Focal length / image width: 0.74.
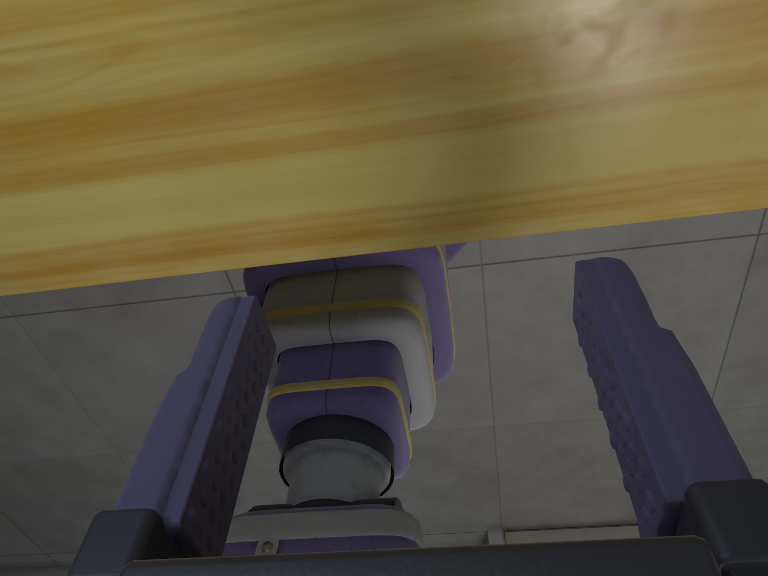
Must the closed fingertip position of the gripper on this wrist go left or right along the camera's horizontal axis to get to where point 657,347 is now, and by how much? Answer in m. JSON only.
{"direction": "right", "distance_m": 0.039}

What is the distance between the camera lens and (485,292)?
138.6cm

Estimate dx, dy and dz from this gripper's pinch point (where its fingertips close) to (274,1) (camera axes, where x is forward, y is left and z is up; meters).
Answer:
(0.184, 0.067, 0.160)

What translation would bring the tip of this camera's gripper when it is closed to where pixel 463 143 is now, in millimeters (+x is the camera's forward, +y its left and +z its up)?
(231, -43, 95)

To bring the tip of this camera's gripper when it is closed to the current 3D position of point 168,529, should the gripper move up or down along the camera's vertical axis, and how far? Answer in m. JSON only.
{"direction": "down", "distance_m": 0.033}

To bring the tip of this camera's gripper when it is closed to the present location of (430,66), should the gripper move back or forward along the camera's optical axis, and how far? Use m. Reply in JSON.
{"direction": "forward", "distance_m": 0.202}

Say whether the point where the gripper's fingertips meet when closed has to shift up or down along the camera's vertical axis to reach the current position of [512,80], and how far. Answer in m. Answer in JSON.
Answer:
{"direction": "up", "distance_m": 0.125}

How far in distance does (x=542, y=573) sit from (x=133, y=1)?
0.352 metres

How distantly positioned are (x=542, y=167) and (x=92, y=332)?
4.770ft

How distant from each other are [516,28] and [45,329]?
1.560m

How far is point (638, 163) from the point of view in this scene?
14.39 inches

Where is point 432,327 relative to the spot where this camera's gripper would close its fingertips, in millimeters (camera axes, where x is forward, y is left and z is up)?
(636, -57, -48)

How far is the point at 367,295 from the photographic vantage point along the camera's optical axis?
66.5cm

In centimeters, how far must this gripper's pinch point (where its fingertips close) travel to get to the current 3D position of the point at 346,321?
51.2

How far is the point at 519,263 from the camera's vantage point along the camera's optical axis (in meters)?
1.328

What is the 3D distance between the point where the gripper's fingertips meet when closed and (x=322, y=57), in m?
0.247

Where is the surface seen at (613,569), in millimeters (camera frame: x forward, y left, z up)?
(61, -24, -30)

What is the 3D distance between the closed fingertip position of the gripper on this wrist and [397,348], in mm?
533

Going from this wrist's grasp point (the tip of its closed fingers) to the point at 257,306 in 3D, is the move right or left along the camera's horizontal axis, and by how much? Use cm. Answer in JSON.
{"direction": "left", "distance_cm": 3.5}

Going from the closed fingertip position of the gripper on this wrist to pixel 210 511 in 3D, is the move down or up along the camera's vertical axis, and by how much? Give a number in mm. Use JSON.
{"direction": "down", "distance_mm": 33}
